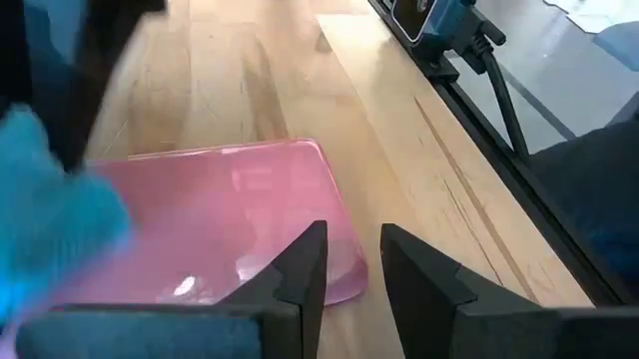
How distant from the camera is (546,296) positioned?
125 millimetres

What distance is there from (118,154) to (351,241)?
0.10 m

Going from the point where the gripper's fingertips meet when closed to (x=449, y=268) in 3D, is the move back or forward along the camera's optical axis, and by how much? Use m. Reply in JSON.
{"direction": "back", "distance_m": 0.038}

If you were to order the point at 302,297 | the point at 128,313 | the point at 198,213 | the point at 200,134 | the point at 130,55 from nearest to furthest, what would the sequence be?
the point at 128,313, the point at 302,297, the point at 198,213, the point at 200,134, the point at 130,55

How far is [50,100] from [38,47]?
0.050ft

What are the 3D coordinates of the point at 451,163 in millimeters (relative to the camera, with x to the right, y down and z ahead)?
(65, -9, 161)

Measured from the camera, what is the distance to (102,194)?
0.12m

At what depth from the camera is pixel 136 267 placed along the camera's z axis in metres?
0.11

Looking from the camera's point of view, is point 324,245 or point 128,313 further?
point 324,245

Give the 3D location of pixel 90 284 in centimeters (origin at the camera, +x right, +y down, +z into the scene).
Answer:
(-7.4, 3.3, 10.2)

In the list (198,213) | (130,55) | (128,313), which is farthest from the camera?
(130,55)

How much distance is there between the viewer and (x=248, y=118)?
159 mm

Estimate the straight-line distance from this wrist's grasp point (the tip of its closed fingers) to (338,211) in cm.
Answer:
2.5

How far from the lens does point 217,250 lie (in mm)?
116

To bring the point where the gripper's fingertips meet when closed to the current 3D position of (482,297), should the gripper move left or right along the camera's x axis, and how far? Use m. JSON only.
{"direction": "right", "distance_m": 0.020}

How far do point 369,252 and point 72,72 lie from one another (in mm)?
118

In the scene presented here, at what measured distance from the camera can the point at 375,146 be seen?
16.0 cm

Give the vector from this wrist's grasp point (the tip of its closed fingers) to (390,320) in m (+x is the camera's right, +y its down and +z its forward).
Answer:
(0.014, 0.029, 0.001)

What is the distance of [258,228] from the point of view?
4.86 inches

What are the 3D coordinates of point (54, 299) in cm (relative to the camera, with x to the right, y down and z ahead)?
(-8.3, 3.6, 9.9)

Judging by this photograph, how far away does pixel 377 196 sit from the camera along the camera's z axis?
0.465 feet

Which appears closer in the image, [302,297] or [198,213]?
[302,297]

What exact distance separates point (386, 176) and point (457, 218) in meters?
0.04

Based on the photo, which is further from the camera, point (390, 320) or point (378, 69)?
point (378, 69)

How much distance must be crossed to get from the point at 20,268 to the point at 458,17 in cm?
23.4

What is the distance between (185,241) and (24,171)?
0.05 meters

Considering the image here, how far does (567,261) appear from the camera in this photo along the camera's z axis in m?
0.14
